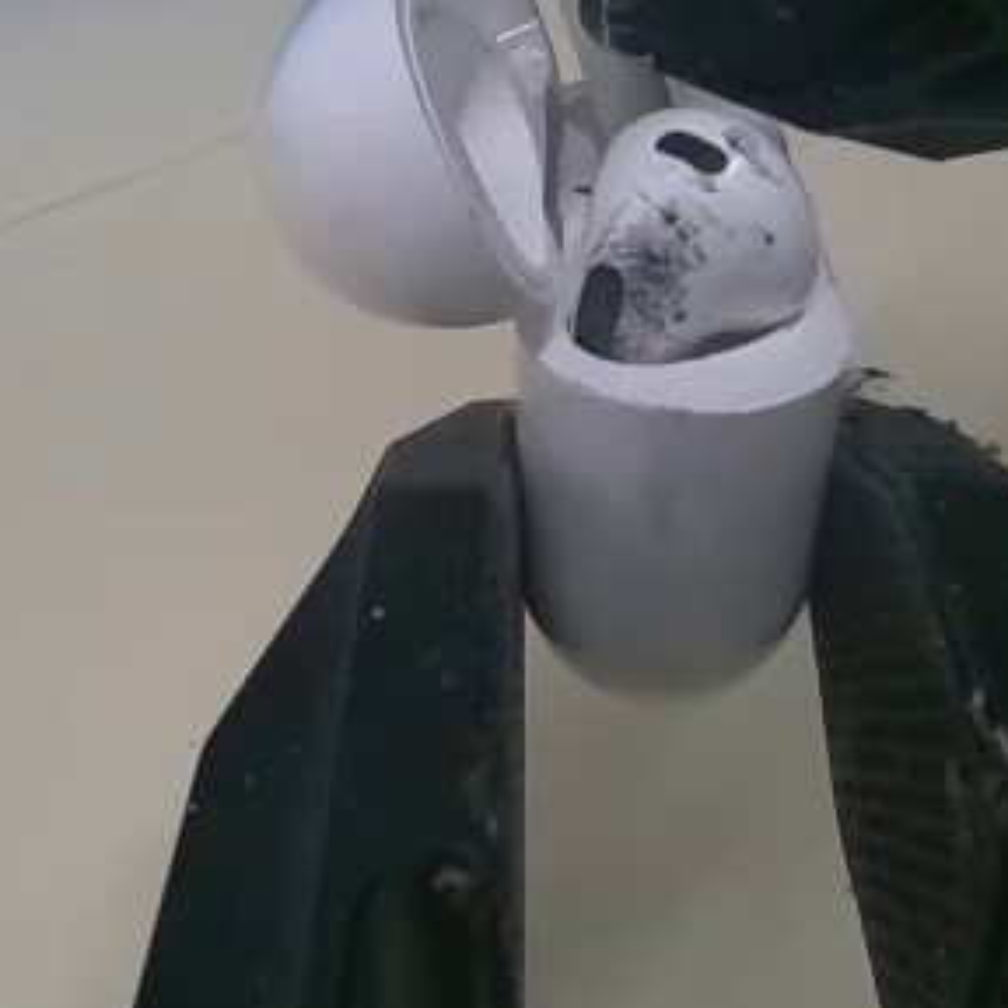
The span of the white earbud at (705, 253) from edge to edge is thirteen millimetres.
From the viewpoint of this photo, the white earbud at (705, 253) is seventy-six millimetres away.
